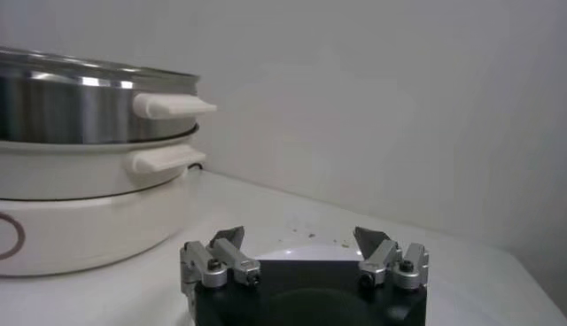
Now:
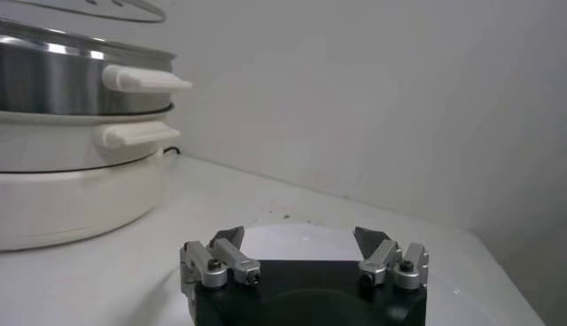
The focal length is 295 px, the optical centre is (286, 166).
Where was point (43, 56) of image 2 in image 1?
[78, 89]
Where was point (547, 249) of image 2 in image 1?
out of view
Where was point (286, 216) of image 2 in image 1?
[311, 235]
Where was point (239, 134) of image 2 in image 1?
[261, 149]
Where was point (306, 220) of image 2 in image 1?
[331, 238]
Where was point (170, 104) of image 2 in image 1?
[195, 125]
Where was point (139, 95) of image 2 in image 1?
[166, 120]
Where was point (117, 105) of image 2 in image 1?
[146, 132]
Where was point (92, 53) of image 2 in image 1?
[122, 83]
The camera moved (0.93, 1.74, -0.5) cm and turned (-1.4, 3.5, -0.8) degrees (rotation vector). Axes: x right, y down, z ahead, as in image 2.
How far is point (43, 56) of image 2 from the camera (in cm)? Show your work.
In image 1: (78, 89)
Lens distortion: small
Corrected for the turn = (78, 89) rotated by (1.4, -3.5, 0.8) degrees = (49, 74)
Parallax in y = 74 - 56 = 18 px
Pixels from centre = 74 - 166 = -92 px
Depth = (focal length * move down - pixels from centre * move ahead) / parallax = (295 * 1.74 - (-92) * (-0.5)) / 18 = (513.3 - 46) / 18 = 467.3 / 18 = 26.0 cm
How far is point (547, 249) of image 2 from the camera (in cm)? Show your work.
In image 1: out of view, so can't triangulate
Estimated depth ~ 52.6 cm
